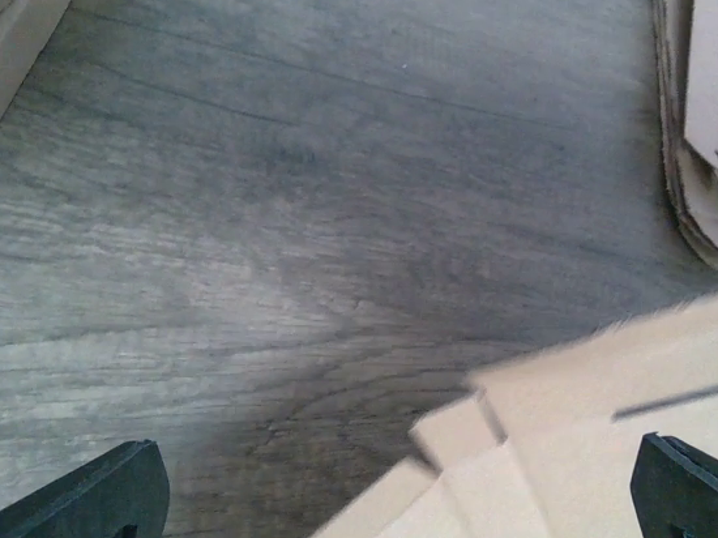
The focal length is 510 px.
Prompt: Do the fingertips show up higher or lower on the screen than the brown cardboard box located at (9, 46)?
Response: Lower.

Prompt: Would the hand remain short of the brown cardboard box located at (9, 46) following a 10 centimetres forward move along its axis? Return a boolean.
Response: True

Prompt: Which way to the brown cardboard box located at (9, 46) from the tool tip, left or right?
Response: Left.

